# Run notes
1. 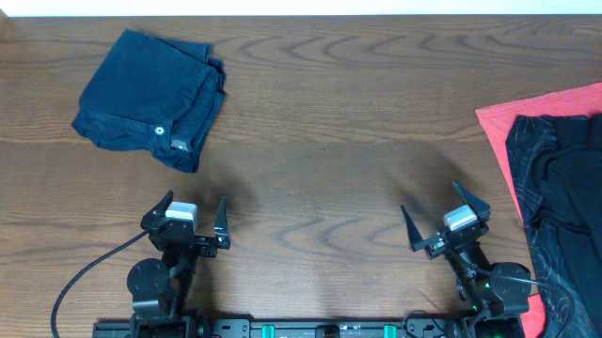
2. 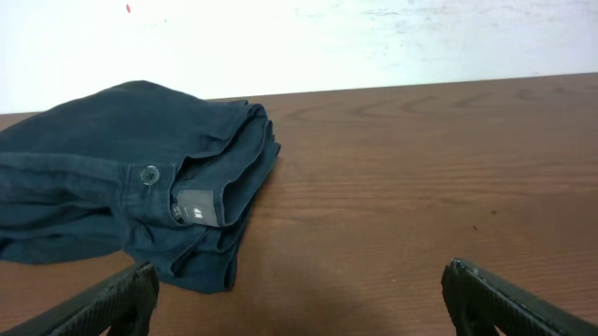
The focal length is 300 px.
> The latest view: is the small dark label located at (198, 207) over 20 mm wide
yes
